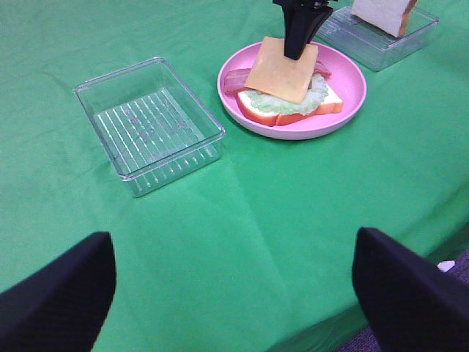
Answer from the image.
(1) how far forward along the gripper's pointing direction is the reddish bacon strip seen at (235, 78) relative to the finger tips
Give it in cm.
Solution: I'd say 43.9 centimeters.
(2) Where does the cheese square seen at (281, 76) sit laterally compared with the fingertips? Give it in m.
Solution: 0.075 meters right, approximately.
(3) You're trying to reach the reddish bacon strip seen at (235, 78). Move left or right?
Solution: Right.
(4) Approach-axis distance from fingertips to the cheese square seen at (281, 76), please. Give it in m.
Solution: Around 0.422 meters forward.
